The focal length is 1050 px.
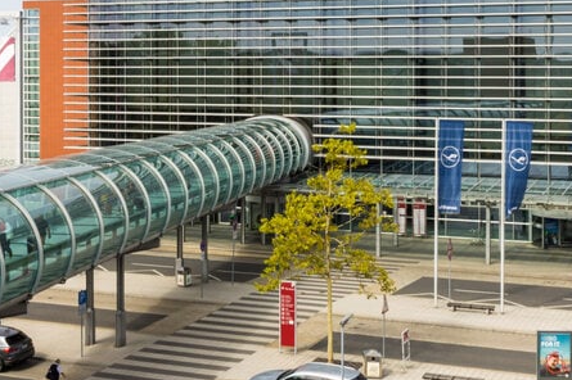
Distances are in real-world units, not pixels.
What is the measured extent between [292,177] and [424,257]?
753cm

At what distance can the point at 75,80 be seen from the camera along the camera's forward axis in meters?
60.5

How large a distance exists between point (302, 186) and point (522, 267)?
39.6 ft

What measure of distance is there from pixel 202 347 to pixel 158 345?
1.41 metres

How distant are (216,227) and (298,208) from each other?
25.7 m

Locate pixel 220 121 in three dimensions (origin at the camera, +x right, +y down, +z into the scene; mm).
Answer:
(-3546, -3707, 56978)

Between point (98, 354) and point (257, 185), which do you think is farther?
point (257, 185)

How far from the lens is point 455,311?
38.7 metres

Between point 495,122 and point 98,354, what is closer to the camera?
point 98,354

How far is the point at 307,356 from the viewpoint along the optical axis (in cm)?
3220

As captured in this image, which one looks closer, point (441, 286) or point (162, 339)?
point (162, 339)

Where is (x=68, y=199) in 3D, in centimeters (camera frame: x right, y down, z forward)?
(-546, 24, 2636)

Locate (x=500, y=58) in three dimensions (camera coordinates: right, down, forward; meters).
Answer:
(10.19, -6.24, 50.38)

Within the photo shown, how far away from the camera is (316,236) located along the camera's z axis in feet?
105

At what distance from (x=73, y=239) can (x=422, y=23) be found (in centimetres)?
3023

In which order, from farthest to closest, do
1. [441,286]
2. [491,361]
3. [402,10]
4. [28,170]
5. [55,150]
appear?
[55,150], [402,10], [441,286], [491,361], [28,170]

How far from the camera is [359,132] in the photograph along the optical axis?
54048 mm

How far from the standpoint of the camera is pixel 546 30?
49423 mm

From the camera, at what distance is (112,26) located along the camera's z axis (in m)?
59.0

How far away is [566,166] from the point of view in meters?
49.4

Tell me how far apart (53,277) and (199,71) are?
1308 inches

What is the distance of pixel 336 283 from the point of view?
43.9 meters

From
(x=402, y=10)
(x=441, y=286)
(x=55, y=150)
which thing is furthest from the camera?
(x=55, y=150)
